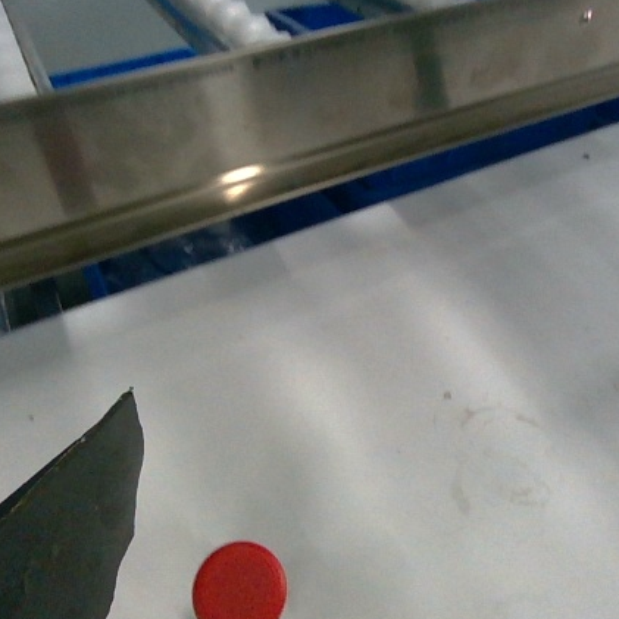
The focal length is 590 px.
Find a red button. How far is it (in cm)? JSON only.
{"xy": [240, 588], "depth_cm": 23.5}
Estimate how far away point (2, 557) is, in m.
0.07
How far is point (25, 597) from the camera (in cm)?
6.7
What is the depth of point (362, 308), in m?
0.42
